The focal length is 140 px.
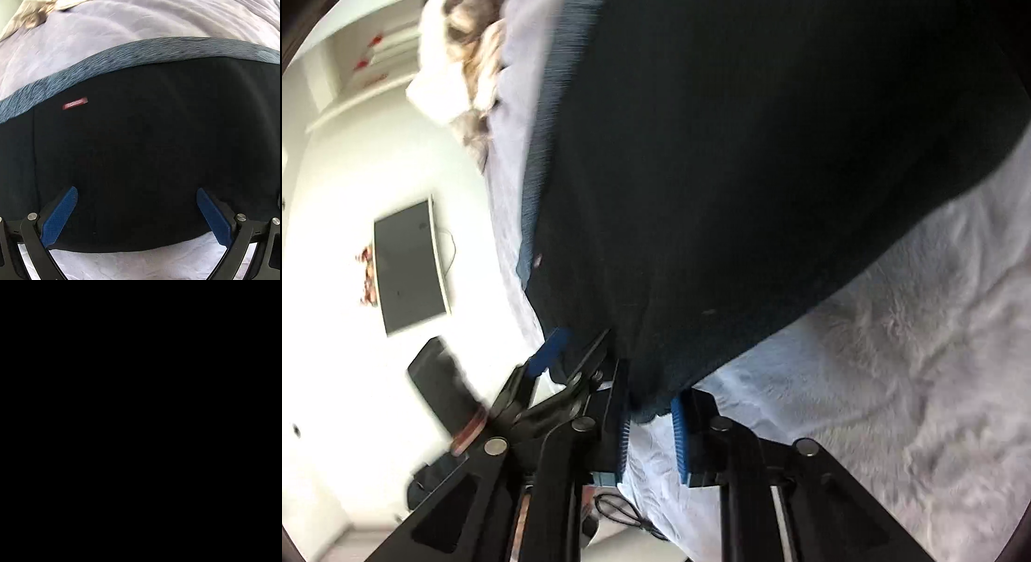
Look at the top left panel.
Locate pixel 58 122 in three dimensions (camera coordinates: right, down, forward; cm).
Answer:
(-7.9, -1.7, 12.1)

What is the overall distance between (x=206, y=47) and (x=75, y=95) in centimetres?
16.1

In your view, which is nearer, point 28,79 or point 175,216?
point 175,216

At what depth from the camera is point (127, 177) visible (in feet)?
0.352

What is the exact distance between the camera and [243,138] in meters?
0.110

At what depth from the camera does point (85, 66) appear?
5.10 inches

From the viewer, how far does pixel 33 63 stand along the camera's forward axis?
154 mm

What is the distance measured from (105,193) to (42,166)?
0.069 meters

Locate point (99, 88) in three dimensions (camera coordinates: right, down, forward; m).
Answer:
(-0.038, -0.049, 0.127)

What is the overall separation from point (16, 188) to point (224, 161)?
0.213 meters

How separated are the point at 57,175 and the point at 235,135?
0.545 feet

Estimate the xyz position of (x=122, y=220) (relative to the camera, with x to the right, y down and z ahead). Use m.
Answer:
(-0.013, 0.062, 0.099)

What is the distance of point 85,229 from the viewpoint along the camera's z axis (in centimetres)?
9.7

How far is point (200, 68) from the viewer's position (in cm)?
13.0

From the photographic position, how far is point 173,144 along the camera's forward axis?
0.368 feet

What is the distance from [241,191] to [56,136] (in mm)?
180

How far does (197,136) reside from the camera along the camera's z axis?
113 millimetres

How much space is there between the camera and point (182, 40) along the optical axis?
0.439ft

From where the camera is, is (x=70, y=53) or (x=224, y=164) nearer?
(x=224, y=164)

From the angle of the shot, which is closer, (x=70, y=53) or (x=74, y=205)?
(x=74, y=205)

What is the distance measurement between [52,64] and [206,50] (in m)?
0.197
